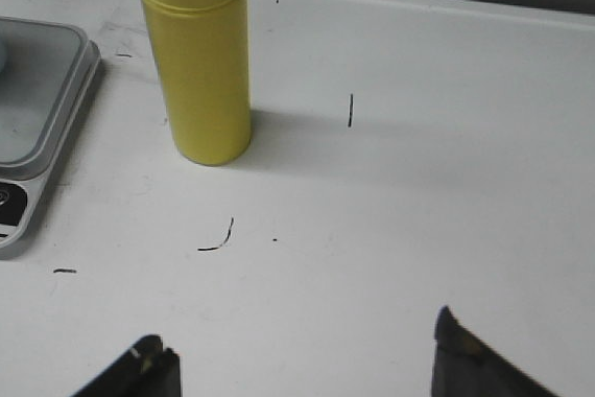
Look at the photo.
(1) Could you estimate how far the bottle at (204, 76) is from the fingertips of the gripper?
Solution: 258 millimeters.
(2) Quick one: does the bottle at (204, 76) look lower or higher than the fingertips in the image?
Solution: Higher.
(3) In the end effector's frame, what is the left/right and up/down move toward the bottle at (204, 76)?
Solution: 62 millimeters left, then 45 millimeters up.
